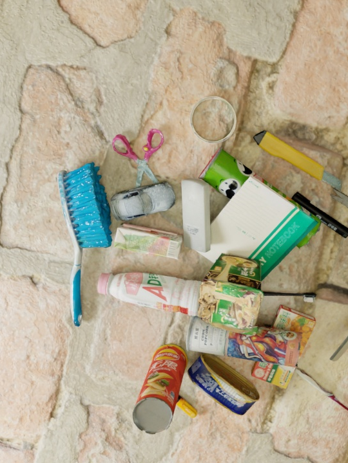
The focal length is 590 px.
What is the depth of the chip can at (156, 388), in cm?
108.6
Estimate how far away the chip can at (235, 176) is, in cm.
109.1
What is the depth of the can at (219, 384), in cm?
116.9
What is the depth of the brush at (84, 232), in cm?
110.9
